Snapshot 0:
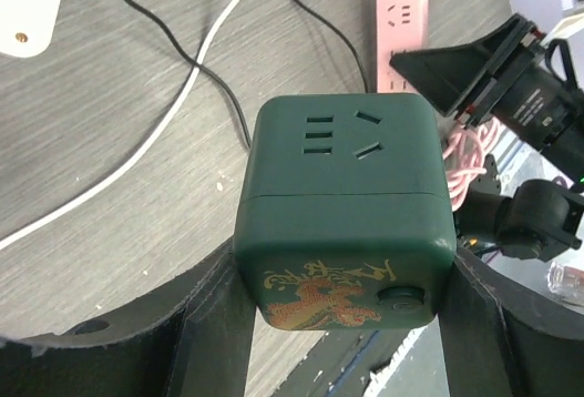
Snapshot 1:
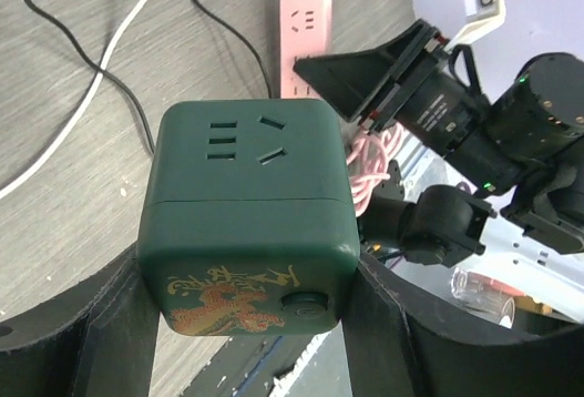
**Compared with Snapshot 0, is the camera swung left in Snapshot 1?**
no

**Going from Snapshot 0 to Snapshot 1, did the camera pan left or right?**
right

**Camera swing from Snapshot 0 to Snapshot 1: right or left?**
right

